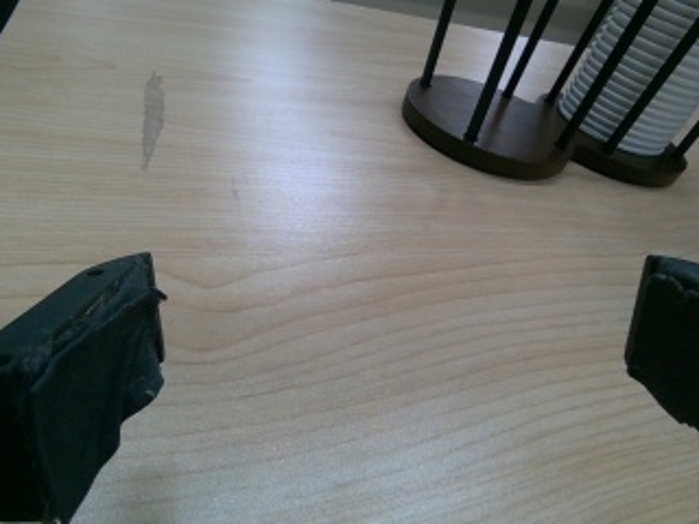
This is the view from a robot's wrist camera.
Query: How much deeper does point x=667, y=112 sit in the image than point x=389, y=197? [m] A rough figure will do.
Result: 0.07 metres.
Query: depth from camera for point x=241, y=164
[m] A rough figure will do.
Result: 0.21 metres.
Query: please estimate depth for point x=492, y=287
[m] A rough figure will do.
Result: 0.19 metres.
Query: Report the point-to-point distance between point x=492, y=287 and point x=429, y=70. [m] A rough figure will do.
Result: 0.17 metres.
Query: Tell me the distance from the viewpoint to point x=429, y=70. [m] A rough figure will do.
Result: 0.30 metres.
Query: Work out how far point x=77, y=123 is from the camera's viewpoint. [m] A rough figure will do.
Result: 0.21 metres.
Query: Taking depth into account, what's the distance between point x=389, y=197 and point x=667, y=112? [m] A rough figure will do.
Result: 0.20 metres.
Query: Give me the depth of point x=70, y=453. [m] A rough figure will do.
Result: 0.06 metres.
